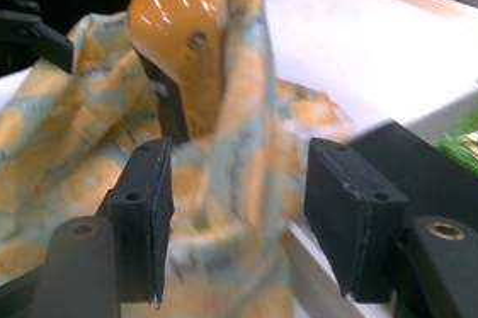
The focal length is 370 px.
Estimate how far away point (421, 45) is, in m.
0.372
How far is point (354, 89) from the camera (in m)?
0.338
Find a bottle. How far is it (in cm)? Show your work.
Pixel: (176, 24)
Edge pixels: (131, 41), (223, 41)
Span in the image = 223 - 131 = 92 px
Actual span ≈ 5.2 cm
Distance from the camera = focal length * actual span / span in the image = 370 * 5.2 / 92 = 20.9 cm
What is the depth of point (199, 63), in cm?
21.1
